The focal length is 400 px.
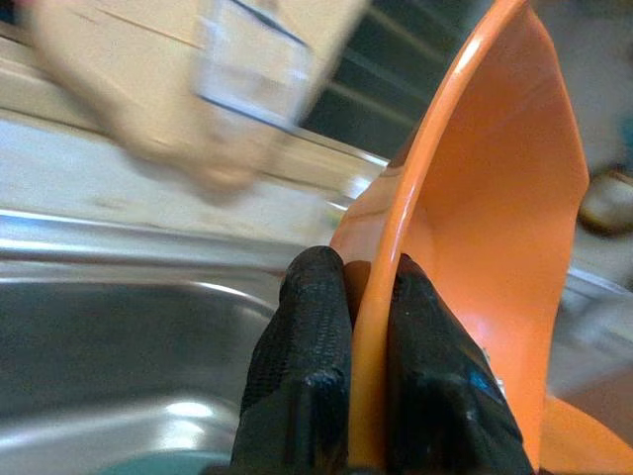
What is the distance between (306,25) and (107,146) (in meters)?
0.27

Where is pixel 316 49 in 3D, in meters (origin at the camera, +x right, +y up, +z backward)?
(-0.004, 0.235, -0.489)

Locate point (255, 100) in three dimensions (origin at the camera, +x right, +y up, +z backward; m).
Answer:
(-0.067, 0.147, -0.418)

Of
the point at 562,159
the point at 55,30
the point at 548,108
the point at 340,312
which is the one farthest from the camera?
the point at 55,30

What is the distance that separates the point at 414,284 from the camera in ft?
0.23

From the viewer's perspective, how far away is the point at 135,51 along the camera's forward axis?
0.37m

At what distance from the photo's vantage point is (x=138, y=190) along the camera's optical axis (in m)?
0.43

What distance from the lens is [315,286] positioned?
2.78 inches

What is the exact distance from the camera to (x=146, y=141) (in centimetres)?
39.8

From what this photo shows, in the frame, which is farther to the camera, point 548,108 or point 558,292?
point 558,292

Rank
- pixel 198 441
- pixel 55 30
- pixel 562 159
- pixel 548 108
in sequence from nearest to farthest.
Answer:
pixel 548 108 → pixel 562 159 → pixel 55 30 → pixel 198 441

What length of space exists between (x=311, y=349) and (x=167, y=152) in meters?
0.40

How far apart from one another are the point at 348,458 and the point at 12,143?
1.377 ft

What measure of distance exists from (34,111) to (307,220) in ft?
1.11

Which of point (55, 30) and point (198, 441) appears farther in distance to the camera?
point (198, 441)

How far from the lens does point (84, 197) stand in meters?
0.40

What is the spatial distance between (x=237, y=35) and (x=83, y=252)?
10.12 inches

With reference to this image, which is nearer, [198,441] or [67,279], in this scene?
[67,279]

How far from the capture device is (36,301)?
32.8 centimetres

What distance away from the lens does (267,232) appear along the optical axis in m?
0.55

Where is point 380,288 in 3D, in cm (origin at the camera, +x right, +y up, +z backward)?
(1.0, -0.8, -6.7)

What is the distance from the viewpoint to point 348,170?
0.61 metres

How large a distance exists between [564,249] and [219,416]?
374mm
